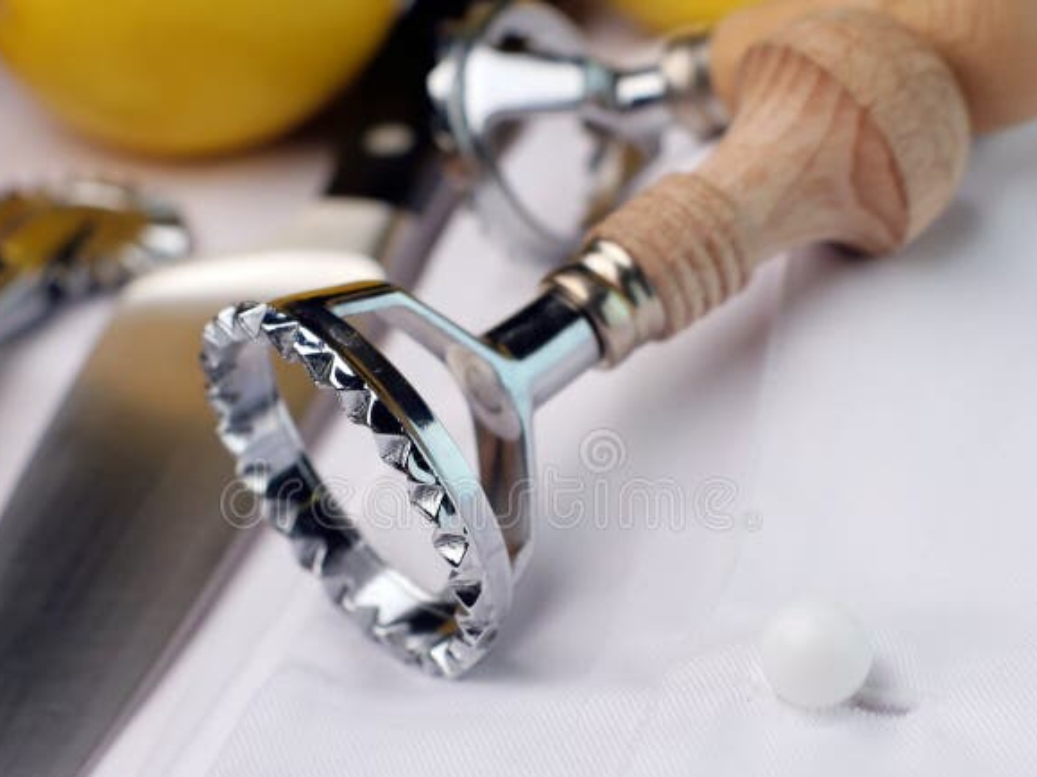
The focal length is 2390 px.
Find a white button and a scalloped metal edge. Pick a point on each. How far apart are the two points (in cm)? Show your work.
White button: pixel (815, 654), depth: about 25.0 cm
Scalloped metal edge: pixel (389, 450), depth: about 24.4 cm
Gap in the image plane: about 4.9 cm
Depth gap = 25.0 - 24.4 = 0.6 cm
Total distance = sqrt(gap in the image plane^2 + depth gap^2) = sqrt(4.9^2 + 0.6^2) = 4.9 cm
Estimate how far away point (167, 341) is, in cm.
32.6
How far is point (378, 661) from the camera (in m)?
0.28
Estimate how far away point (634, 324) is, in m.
0.28
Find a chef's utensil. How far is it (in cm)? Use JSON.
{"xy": [627, 290], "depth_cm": 27.3}
